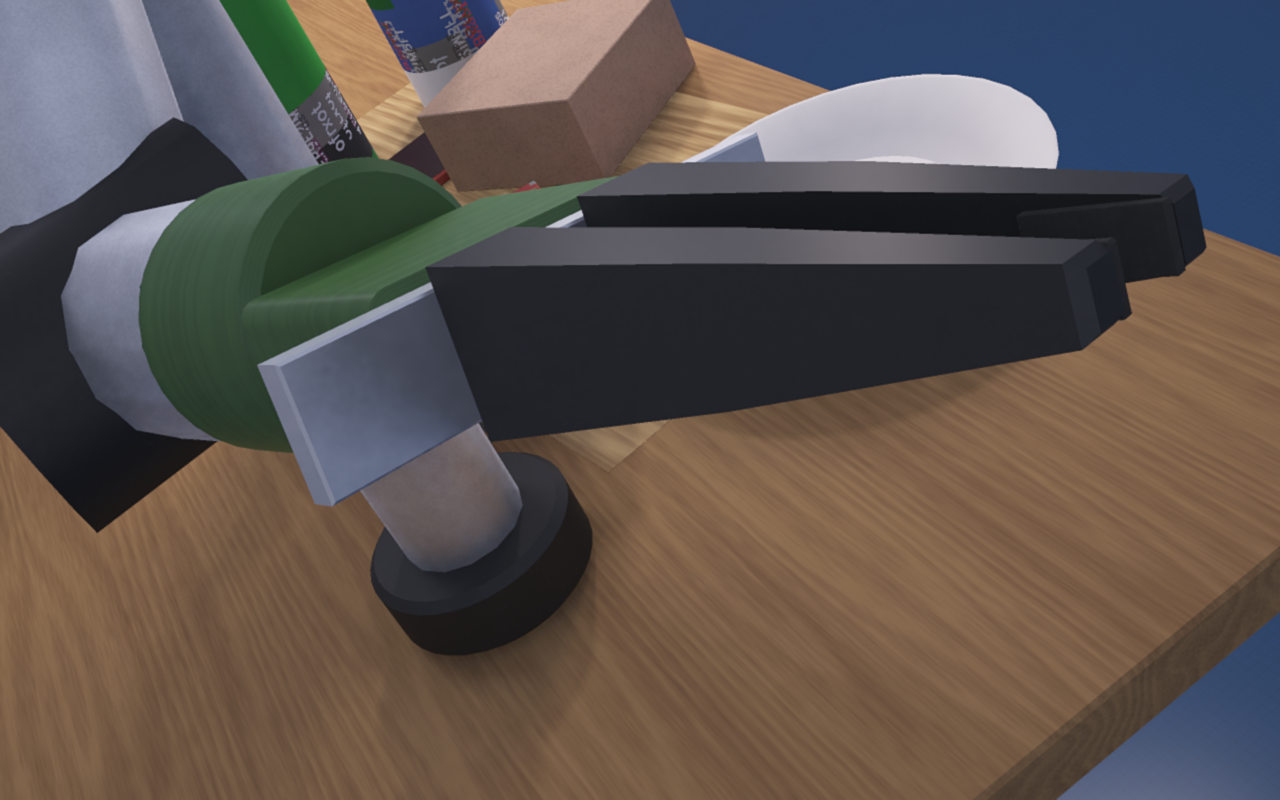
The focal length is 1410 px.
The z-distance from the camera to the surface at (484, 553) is 0.60 m.
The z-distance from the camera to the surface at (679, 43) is 0.94 m.
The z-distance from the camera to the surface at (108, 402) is 0.32 m.
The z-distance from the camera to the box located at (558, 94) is 0.86 m.
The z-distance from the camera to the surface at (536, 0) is 1.17 m.
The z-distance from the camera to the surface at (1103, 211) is 0.16 m.
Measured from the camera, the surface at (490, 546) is 0.60 m away.
